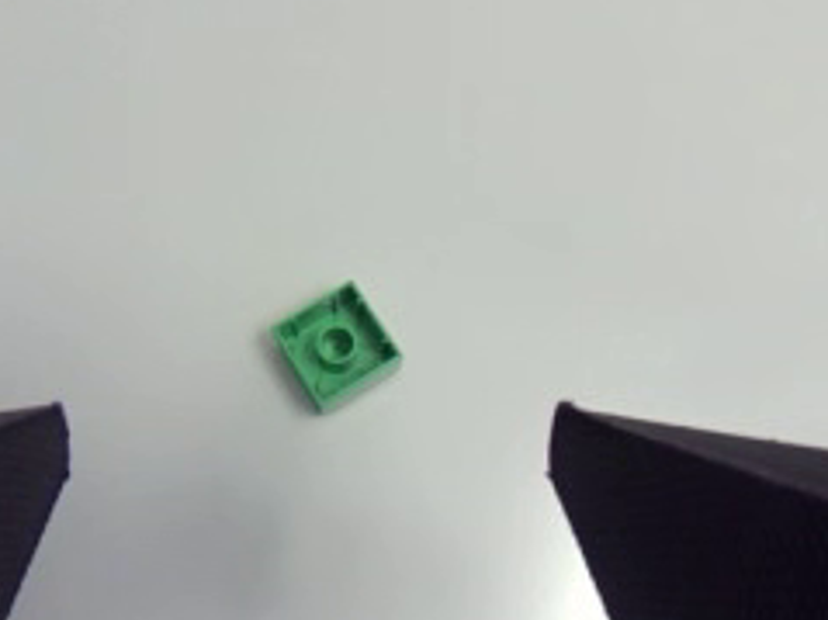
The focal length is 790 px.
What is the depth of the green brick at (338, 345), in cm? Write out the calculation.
True size ≈ 3.3 cm
Endpoints: (296, 371), (379, 320)
Size in pixels = √((379 − 296)² + (371 − 320)²) = 97 px
Depth = focal length × true size / size in pixels = 790 × 3.3 / 97 = 26.9 cm
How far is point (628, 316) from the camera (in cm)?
27.7
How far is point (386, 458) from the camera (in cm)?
26.2
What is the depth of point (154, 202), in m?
0.304
